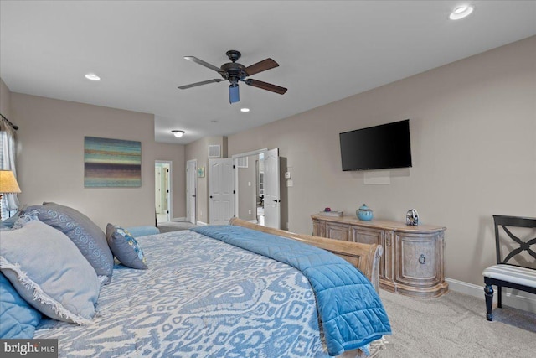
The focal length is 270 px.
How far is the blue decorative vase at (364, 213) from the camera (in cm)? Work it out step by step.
Opposite edges: (355, 213), (373, 213)
Physical span ≈ 23.9 cm
Span in pixels = 373 - 355 = 18 px
Distance from the camera = focal length × physical span / span in pixels = 270 × 23.9 / 18 = 358.5 cm
